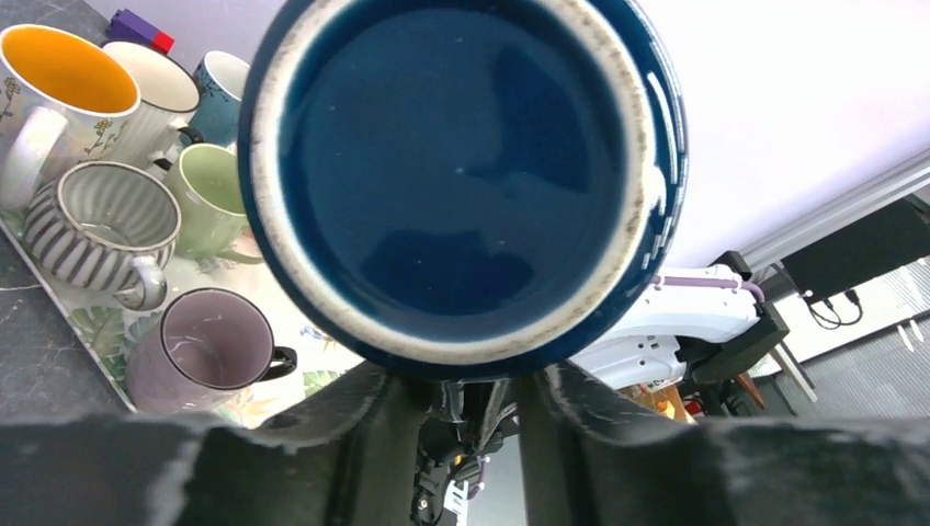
Does the blue mug at (463, 152) lie closer than 11 cm to the tips of the claw?
yep
